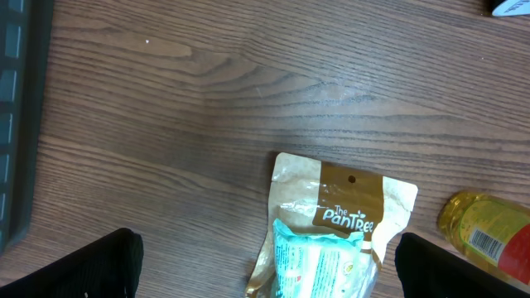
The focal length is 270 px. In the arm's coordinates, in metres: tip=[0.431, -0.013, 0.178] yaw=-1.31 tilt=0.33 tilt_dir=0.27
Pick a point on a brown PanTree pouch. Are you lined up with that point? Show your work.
Brown PanTree pouch: at (330, 199)
Spot straight below the gripper: (265, 160)
Error right in the picture ≈ 0.059 m
Error up in the picture ≈ -0.028 m
Picture right, in the arm's axes = (cos(yaw), sin(yaw)) = (cos(-1.31), sin(-1.31)) = (0.258, -0.966)
Picture up, in the arm's axes = (-sin(yaw), cos(yaw)) = (0.966, 0.258)
Move = error right × picture right + error up × picture up = 0.059 × (0.258, -0.966) + (-0.028) × (0.966, 0.258) = (-0.012, -0.064) m
Goal = tip + move = (0.431, -0.013) + (-0.012, -0.064) = (0.419, -0.077) m
Length of the move = √((-0.012)² + (-0.064)²) = 0.065 m
Lined up (within 0.02 m)? 0.065 ≥ 0.02, so no
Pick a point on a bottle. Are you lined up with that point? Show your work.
Bottle: at (483, 222)
Spot straight below the gripper: (265, 160)
Error right in the picture ≈ 0.191 m
Error up in the picture ≈ -0.045 m
Picture right, in the arm's axes = (cos(yaw), sin(yaw)) = (cos(-1.31), sin(-1.31)) = (0.258, -0.966)
Picture up, in the arm's axes = (-sin(yaw), cos(yaw)) = (0.966, 0.258)
Move = error right × picture right + error up × picture up = 0.191 × (0.258, -0.966) + (-0.045) × (0.966, 0.258) = (0.006, -0.196) m
Goal = tip + move = (0.431, -0.013) + (0.006, -0.196) = (0.437, -0.209) m
Length of the move = √(0.006² + (-0.196)²) = 0.196 m
Lined up (within 0.02 m)? 0.196 ≥ 0.02, so no
